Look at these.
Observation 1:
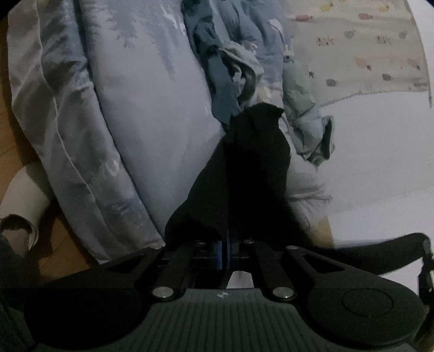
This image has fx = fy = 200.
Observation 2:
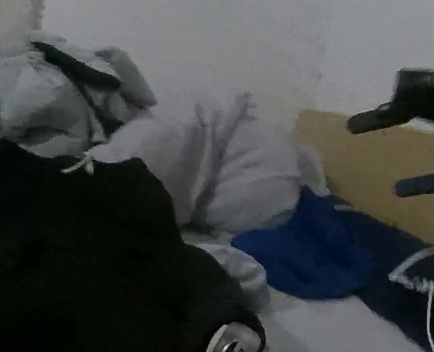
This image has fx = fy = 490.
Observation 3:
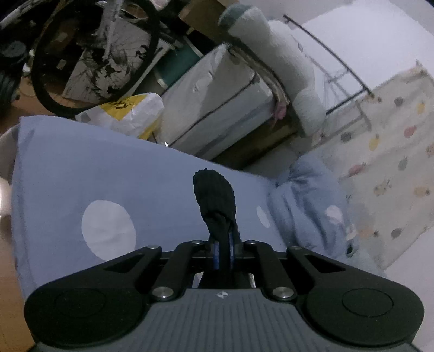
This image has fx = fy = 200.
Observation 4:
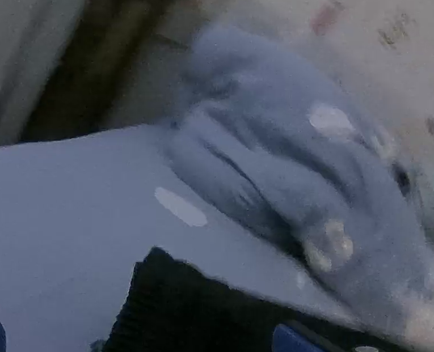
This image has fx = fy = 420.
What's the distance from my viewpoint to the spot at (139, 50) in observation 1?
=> 0.182 metres.
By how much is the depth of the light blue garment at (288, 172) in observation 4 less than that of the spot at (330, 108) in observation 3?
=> 0.432 metres.
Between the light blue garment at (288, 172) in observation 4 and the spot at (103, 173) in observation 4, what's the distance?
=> 0.314 metres.
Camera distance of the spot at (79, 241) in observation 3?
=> 0.180 metres.
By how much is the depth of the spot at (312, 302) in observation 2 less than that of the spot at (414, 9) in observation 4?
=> 0.216 metres.
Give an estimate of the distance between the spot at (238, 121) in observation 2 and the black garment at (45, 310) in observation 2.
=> 0.792 metres.
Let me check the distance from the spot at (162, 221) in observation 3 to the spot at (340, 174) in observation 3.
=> 1.219 metres.
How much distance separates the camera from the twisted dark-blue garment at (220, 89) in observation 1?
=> 0.360 metres.
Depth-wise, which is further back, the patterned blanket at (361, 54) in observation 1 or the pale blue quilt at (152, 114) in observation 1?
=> The patterned blanket.
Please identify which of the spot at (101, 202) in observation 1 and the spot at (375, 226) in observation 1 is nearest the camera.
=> The spot at (101, 202) in observation 1.
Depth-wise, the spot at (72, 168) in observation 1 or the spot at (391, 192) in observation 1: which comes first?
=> The spot at (72, 168) in observation 1.
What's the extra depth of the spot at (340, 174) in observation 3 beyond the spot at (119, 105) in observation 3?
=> 0.375 metres.
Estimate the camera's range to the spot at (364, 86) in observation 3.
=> 1.014 metres.
